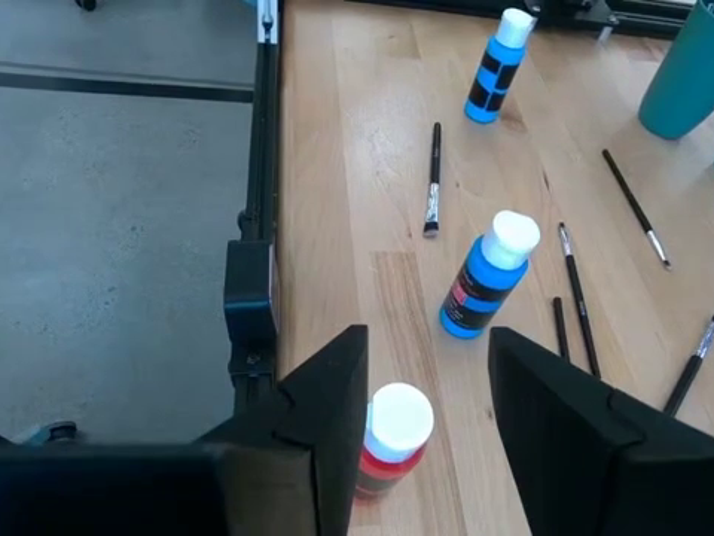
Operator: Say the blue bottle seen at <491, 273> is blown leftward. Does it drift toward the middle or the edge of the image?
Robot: The middle
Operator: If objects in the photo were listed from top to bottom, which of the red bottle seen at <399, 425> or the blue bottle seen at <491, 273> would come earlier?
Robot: The blue bottle
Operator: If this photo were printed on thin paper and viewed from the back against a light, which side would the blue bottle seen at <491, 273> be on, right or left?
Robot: Left
